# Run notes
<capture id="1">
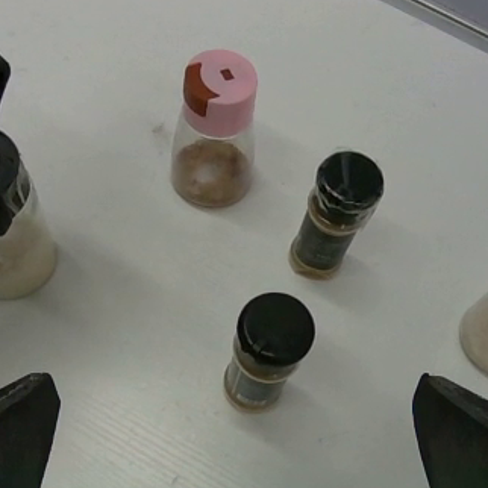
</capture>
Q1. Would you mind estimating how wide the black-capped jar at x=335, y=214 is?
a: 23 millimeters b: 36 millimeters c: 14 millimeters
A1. b

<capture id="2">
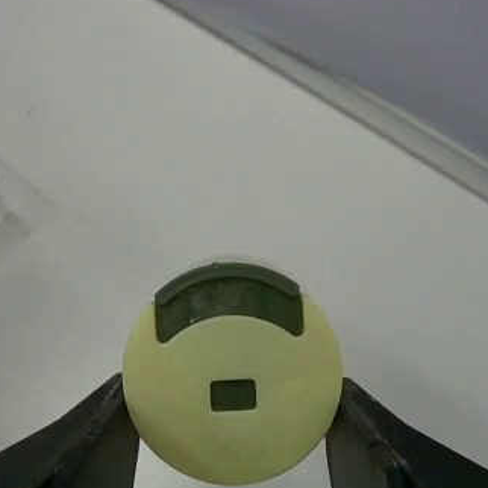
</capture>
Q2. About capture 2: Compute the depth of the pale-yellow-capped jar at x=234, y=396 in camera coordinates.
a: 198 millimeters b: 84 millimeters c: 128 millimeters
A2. c

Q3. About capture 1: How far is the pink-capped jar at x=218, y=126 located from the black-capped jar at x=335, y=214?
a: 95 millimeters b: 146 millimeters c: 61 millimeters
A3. a

